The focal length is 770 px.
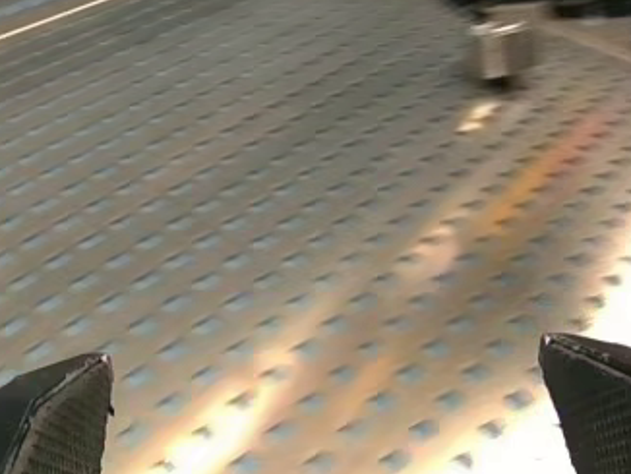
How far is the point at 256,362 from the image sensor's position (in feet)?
0.805

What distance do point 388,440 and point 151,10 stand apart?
0.292 m

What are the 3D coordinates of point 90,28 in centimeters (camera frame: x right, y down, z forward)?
(-12.0, -11.2, 40.4)

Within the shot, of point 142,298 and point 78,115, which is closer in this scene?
point 142,298

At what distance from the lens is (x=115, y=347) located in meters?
0.244

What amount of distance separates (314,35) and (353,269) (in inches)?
6.97

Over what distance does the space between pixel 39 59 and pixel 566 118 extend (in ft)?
0.844

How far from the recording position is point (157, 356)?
0.243 m

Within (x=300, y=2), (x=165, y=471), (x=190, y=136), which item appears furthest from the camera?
(x=300, y=2)

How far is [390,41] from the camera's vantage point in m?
0.415

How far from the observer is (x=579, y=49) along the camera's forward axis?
0.420m

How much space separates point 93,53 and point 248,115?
0.311 feet

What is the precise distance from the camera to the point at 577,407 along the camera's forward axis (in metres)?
0.100

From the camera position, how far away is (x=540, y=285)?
11.27 inches

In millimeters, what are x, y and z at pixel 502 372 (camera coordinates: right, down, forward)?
(61, 45, 254)

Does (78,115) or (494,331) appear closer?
(494,331)

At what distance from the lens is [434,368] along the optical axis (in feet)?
0.827

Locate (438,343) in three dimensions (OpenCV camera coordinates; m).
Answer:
(0.041, 0.036, 0.260)

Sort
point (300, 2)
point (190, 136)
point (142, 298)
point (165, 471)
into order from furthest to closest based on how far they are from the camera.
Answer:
point (300, 2)
point (190, 136)
point (142, 298)
point (165, 471)

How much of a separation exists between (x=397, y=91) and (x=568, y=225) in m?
0.110

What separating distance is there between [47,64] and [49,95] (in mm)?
29

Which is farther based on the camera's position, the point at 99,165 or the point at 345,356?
the point at 99,165

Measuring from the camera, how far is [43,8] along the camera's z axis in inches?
16.00
